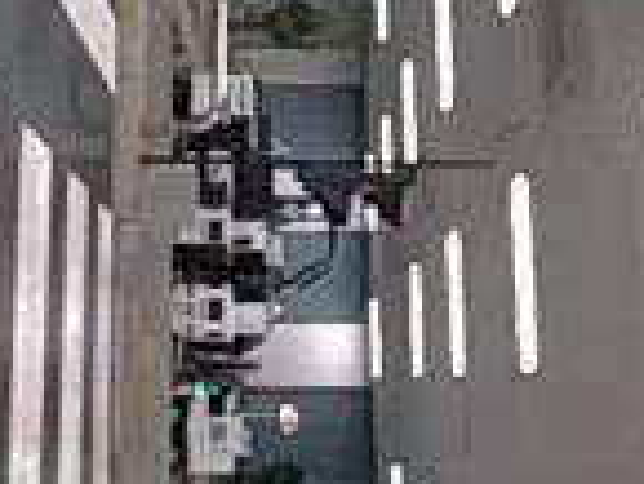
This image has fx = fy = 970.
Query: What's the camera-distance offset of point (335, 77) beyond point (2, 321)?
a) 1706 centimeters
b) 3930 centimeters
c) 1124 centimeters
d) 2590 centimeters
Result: c
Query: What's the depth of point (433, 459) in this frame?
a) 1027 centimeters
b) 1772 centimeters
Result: a
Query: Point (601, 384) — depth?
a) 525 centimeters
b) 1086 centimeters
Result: a
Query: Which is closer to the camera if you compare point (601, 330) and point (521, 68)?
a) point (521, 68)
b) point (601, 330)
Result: b
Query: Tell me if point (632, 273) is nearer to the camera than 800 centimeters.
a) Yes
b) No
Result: a
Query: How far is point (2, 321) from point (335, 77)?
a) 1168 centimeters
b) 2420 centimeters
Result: a
